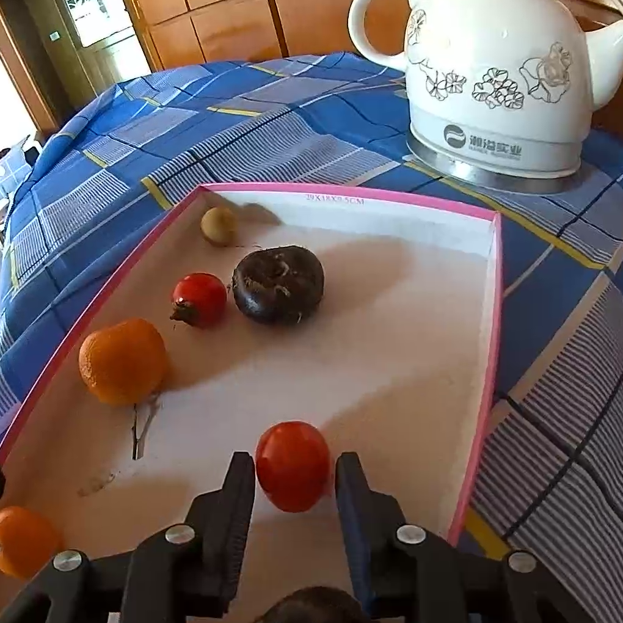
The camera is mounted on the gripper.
Question: Picture-wise, does getting the white kettle at [491, 71] to the pink-rimmed tray at [488, 327] require moving it down or up?
Answer: Down.

Question: With the red tomato at [293, 465] as the reference, is the small red fruit at [198, 298] to its left or right in the image?
Answer: Left.

Question: The pink-rimmed tray at [488, 327] stays put; if you carried the red tomato at [293, 465] there, would you move it right or left across the image?
Answer: Right.

